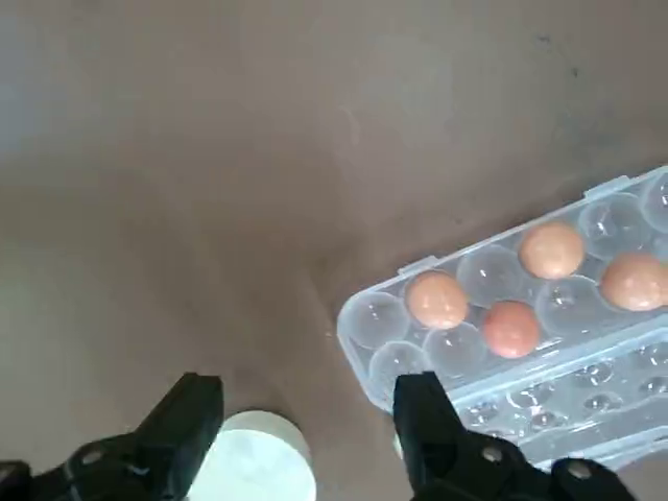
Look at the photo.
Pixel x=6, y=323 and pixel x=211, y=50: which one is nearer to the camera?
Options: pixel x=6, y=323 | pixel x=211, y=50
pixel x=211, y=50

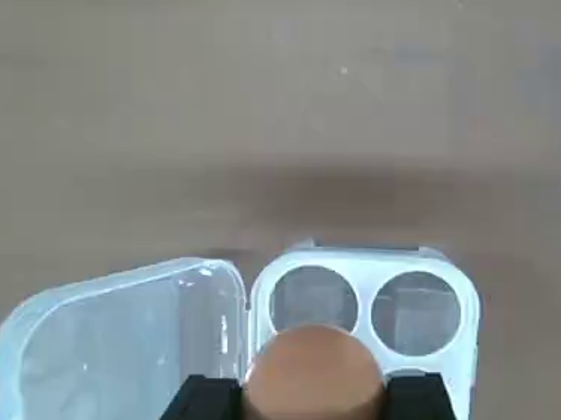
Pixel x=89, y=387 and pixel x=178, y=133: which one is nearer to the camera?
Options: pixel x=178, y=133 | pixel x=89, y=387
pixel x=89, y=387

